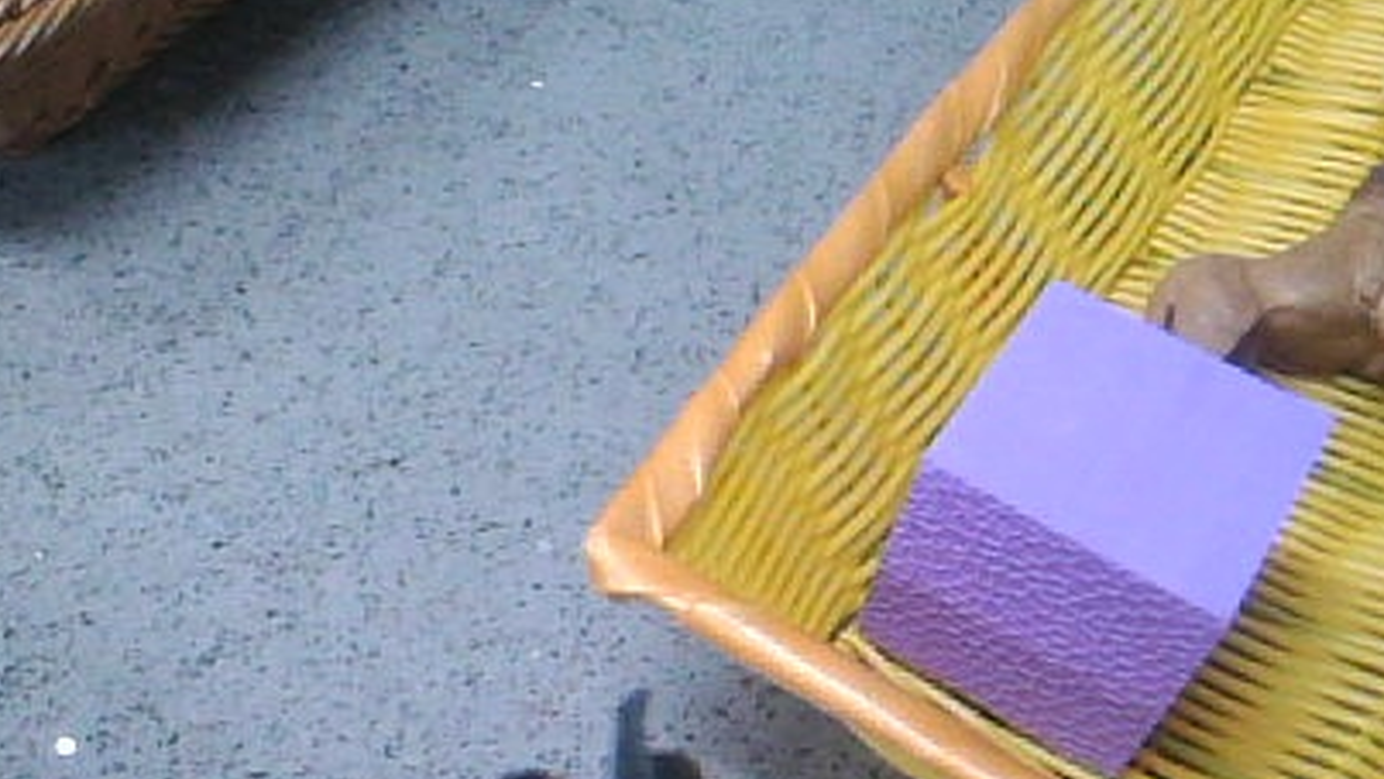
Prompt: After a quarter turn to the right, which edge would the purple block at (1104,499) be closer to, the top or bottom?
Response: bottom

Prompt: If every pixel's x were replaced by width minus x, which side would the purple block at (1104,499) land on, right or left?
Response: left

